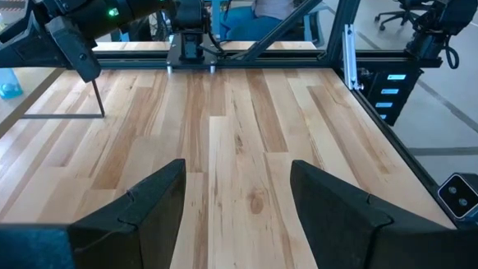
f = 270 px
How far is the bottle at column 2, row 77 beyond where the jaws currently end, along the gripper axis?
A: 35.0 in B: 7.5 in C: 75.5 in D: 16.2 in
B
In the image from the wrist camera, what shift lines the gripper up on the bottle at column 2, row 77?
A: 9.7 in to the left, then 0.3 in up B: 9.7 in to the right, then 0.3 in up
A
